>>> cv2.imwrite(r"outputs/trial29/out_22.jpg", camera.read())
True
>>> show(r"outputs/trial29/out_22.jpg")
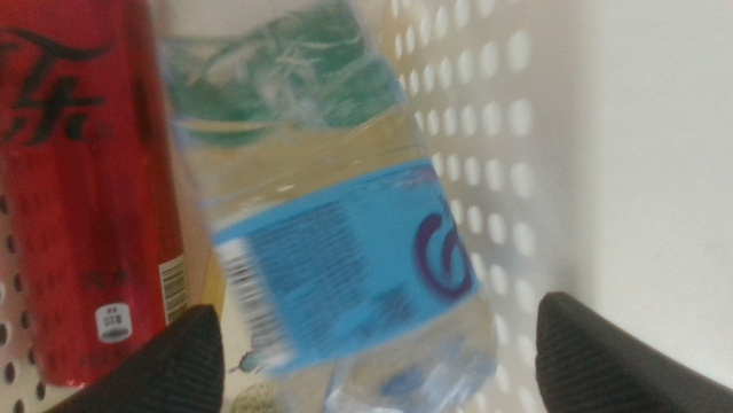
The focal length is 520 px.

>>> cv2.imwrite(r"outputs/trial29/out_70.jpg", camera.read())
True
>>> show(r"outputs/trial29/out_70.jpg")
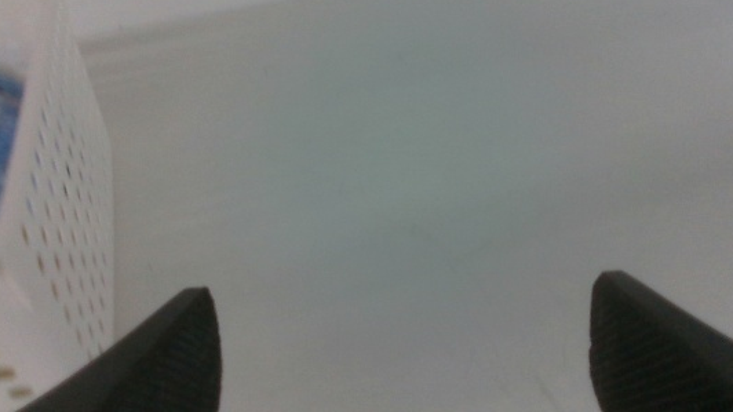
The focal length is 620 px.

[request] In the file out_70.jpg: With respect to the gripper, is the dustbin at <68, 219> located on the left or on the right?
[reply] left
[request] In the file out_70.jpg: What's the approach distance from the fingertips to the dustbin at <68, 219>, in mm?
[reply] 157
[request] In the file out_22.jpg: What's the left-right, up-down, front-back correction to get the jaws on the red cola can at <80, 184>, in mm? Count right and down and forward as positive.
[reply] [-94, -19, 56]
